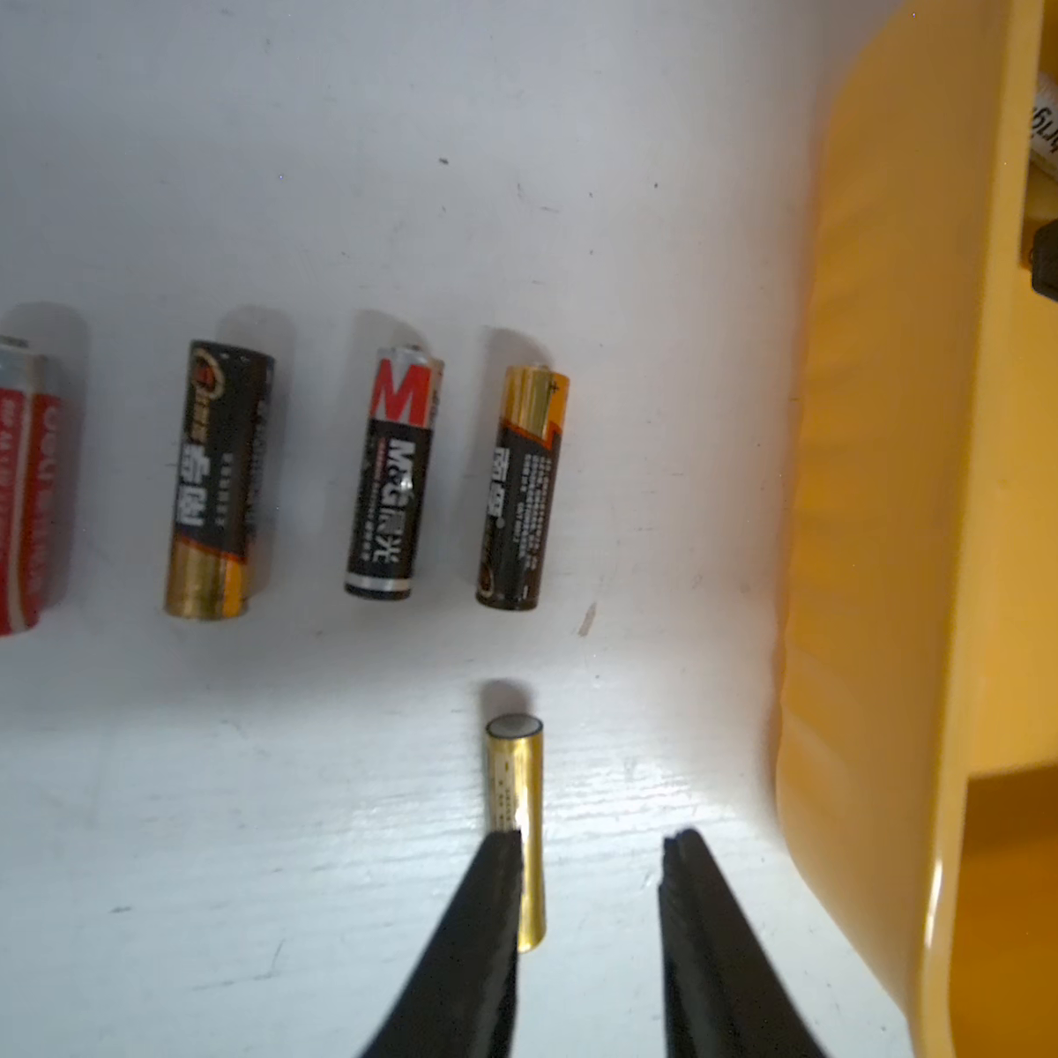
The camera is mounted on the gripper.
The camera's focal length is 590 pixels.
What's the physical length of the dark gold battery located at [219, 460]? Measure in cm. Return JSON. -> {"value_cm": 4.8}
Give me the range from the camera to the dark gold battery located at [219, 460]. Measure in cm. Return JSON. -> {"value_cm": 10.9}
